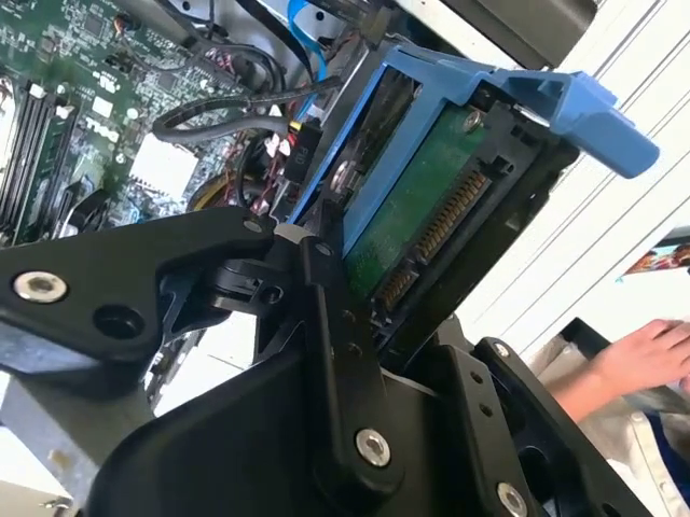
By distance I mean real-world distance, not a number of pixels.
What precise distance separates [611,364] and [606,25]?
0.487 m

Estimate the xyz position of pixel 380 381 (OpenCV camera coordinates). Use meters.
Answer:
(0.007, 0.023, 0.079)

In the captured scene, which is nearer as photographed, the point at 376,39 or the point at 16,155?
the point at 376,39

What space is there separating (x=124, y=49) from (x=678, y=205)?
50.6 cm

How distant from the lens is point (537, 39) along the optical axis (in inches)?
7.22

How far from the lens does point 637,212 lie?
0.407 m

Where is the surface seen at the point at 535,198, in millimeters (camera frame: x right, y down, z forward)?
(41, -12, 90)

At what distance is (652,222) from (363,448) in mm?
465

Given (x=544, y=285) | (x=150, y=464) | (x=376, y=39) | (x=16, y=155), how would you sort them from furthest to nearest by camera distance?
(x=544, y=285), (x=16, y=155), (x=376, y=39), (x=150, y=464)

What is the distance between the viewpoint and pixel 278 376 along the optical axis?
0.259 feet

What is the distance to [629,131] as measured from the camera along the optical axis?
0.253 ft

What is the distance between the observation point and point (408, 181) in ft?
0.386

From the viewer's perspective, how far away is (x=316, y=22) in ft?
0.788

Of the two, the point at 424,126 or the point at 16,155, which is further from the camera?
the point at 16,155

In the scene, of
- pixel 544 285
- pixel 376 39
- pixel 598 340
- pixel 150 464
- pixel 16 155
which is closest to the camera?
pixel 150 464

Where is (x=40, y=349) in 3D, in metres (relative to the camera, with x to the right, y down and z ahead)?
(-0.043, 0.013, 0.060)

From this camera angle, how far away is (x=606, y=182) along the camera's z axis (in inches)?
15.43

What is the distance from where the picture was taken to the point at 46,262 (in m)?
0.069

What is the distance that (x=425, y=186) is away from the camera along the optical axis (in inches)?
4.24

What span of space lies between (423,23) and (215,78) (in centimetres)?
19.9

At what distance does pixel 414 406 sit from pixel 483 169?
53 mm

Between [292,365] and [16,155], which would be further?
[16,155]
